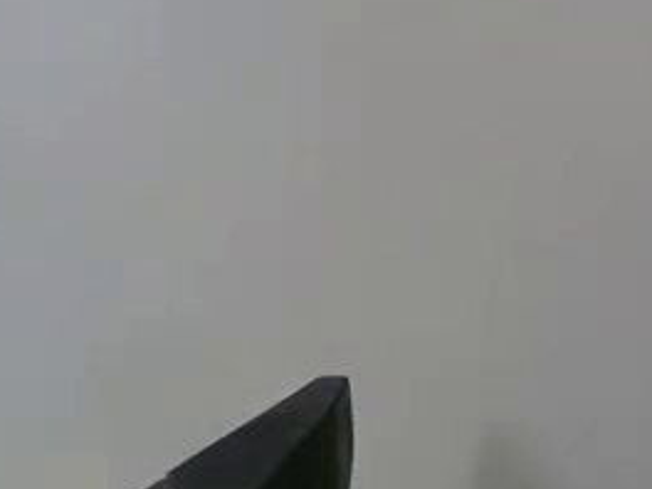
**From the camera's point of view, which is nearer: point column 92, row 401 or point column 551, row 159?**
Point column 551, row 159

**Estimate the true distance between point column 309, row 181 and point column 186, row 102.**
4.5 centimeters

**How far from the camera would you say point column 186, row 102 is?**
20.7 centimeters

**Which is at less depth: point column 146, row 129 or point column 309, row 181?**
Point column 309, row 181

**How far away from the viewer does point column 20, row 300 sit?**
20.7 centimeters

